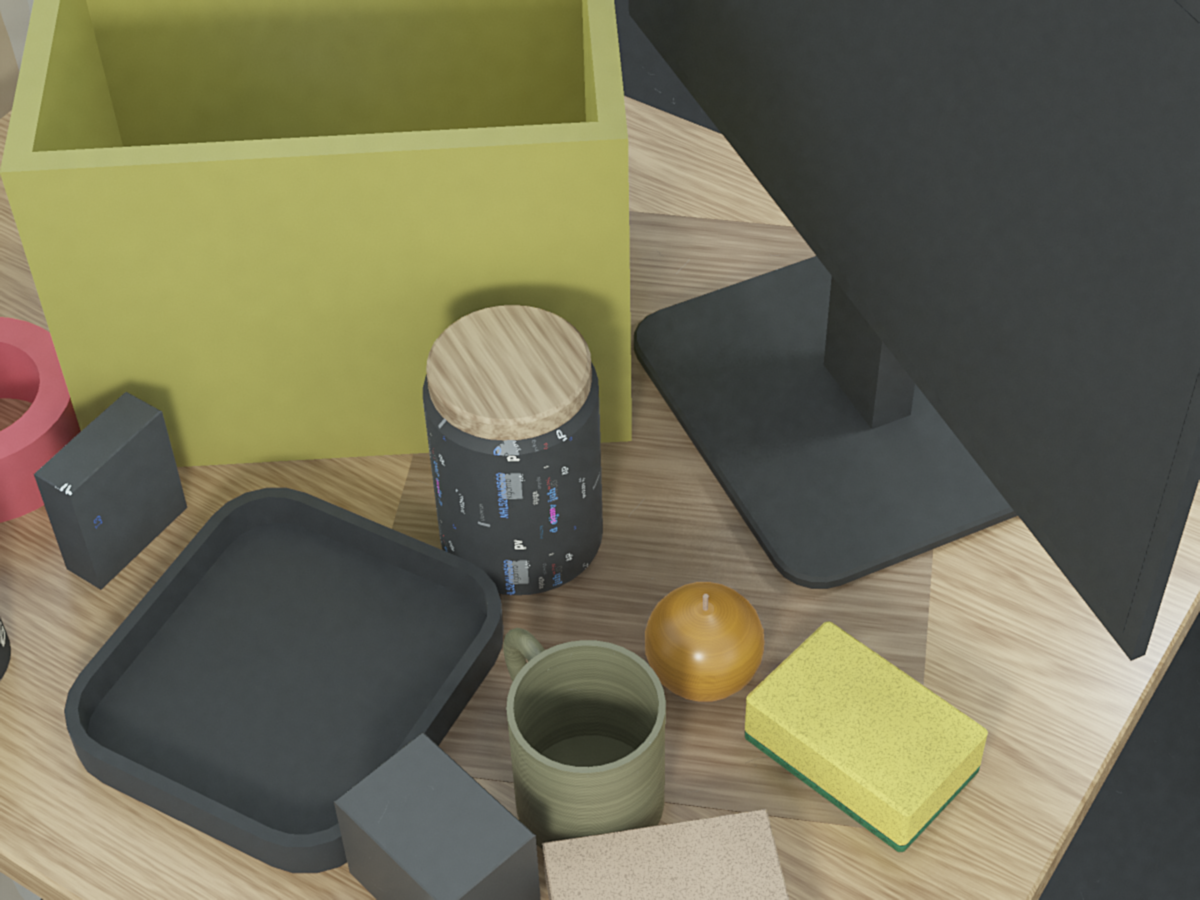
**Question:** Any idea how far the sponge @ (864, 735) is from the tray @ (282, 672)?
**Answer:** roughly 29.7 centimeters

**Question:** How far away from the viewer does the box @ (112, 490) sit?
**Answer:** roughly 106.7 centimeters

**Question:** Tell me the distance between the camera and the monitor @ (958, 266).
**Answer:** roughly 96.2 centimeters

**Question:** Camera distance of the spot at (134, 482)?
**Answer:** roughly 108.0 centimeters

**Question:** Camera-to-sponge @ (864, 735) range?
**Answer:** roughly 98.6 centimeters

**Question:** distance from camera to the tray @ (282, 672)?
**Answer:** roughly 105.6 centimeters

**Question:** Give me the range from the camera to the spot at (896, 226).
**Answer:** roughly 100.9 centimeters

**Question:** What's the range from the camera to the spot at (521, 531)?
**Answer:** roughly 104.2 centimeters

